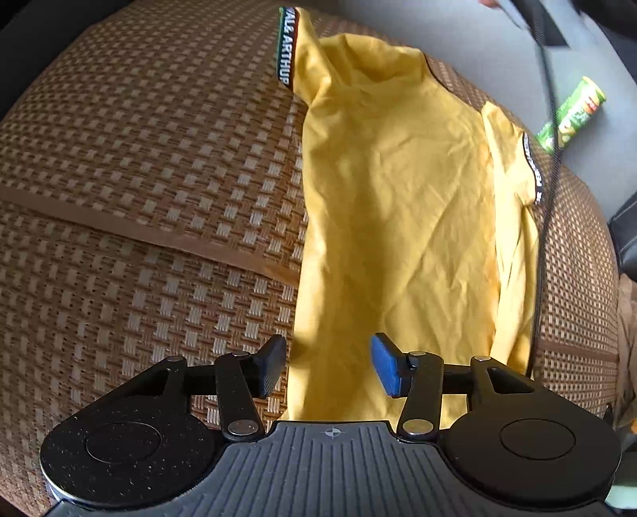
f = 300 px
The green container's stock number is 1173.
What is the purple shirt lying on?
The shirt is yellow, not purple, and it is lying on a brown woven surface.

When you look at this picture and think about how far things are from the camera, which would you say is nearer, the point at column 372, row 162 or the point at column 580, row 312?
point at column 372, row 162

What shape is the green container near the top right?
A cylinder

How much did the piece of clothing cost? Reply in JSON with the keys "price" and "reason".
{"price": null, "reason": "The photo doesn't show what the clothing cost."}

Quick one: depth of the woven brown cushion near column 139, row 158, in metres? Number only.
0.186

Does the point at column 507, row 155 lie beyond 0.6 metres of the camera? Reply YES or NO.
NO

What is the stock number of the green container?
The green container's stock number is 1173.

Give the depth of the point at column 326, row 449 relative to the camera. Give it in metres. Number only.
0.055

